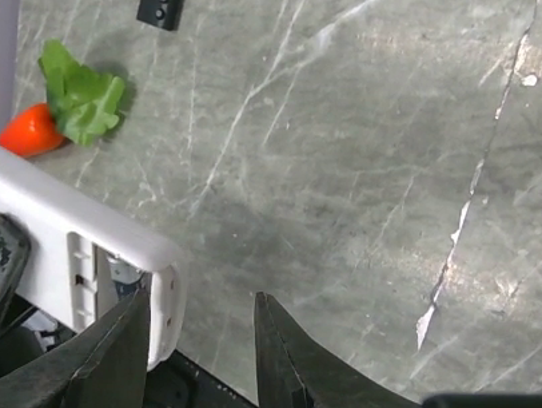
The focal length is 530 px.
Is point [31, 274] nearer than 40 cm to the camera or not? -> Yes.
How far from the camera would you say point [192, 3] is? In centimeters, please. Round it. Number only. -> 40
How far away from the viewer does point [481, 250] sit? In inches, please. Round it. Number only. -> 11
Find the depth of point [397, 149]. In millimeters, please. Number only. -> 313
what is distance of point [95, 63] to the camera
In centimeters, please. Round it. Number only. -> 48
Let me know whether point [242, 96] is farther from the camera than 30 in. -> No.
